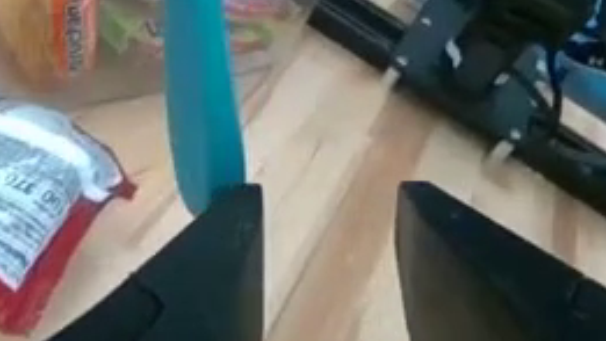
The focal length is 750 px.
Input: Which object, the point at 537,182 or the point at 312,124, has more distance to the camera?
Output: The point at 537,182.
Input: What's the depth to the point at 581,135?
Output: Approximately 0.673 m.
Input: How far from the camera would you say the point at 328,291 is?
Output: Approximately 0.414 m.
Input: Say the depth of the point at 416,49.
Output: Approximately 0.627 m.
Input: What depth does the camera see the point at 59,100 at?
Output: Approximately 0.408 m.
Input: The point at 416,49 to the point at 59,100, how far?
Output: Approximately 0.323 m.
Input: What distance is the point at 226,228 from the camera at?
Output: Approximately 0.089 m.
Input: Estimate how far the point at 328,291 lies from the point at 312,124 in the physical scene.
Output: Approximately 0.145 m.
